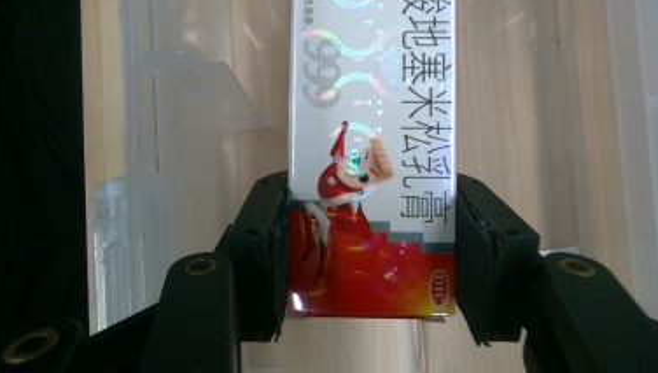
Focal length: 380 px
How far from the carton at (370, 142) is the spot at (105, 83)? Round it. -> Roughly 6 inches in a straight line.
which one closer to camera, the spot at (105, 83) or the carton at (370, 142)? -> The carton at (370, 142) sits closer.
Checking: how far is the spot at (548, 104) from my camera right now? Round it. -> Maybe 8 inches.
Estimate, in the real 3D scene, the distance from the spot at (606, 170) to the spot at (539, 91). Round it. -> Somewhere around 2 inches.
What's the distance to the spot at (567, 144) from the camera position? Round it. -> Maybe 8 inches.
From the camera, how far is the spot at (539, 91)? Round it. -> I'd say 8 inches.
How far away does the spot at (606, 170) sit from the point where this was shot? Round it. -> Estimated at 8 inches.
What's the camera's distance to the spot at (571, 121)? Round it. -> 8 inches, roughly.
